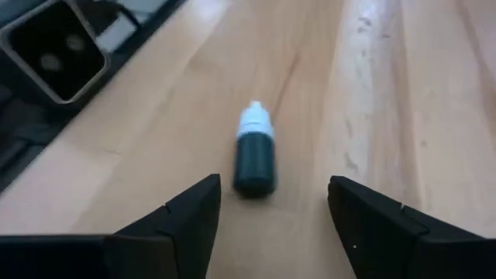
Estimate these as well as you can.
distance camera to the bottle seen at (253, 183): 10 centimeters
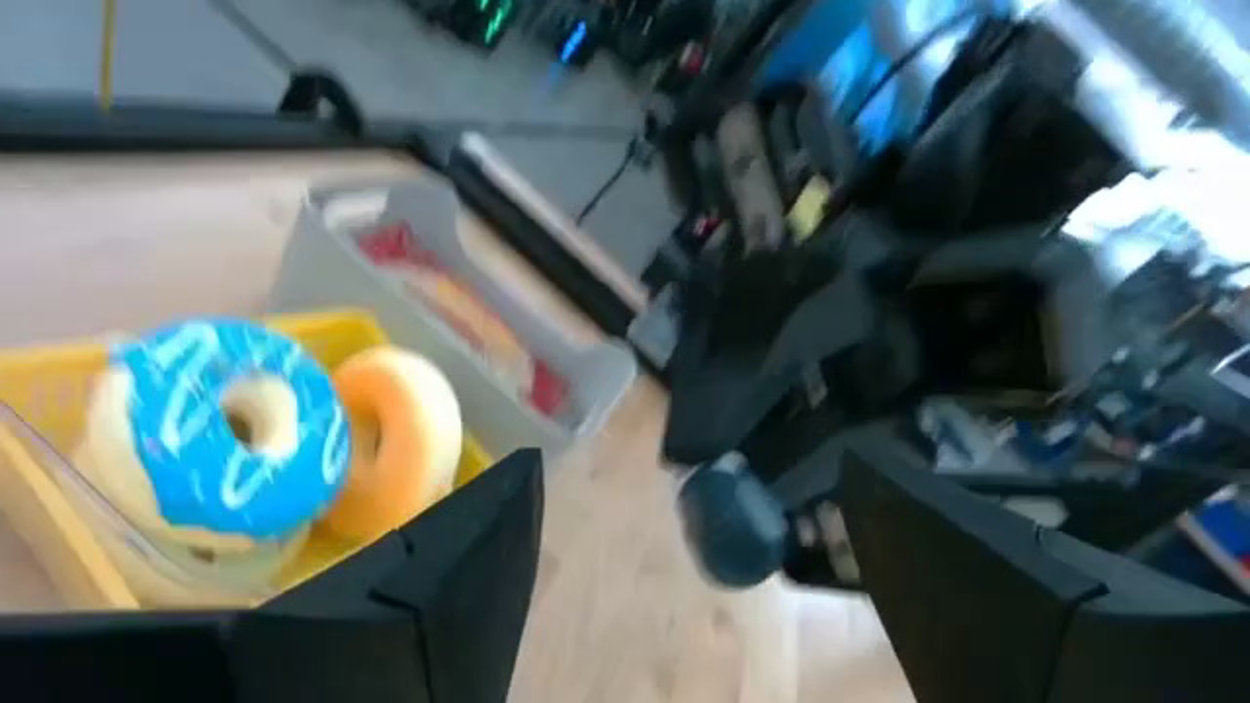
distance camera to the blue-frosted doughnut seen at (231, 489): 20 centimeters
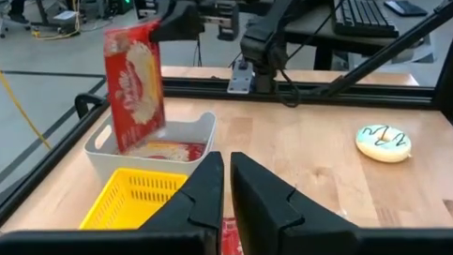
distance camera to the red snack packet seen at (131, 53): 39 centimeters
